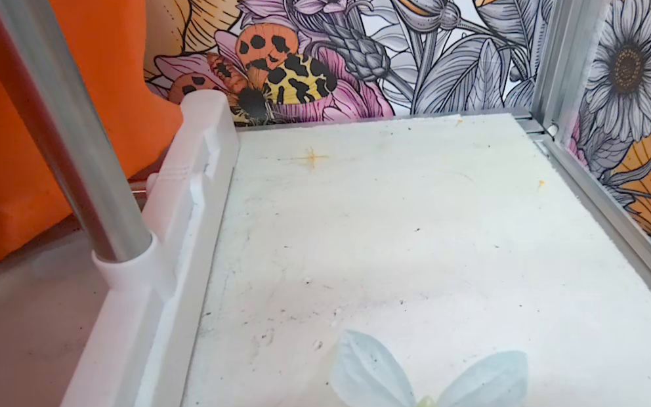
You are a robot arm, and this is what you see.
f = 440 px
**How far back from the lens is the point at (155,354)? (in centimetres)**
21.3 centimetres.

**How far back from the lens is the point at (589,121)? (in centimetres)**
41.1 centimetres.

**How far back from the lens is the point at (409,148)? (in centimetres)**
38.0 centimetres.

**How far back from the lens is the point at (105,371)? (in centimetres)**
19.2 centimetres.

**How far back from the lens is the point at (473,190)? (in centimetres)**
33.0 centimetres.

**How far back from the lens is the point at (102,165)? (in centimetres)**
20.1 centimetres.

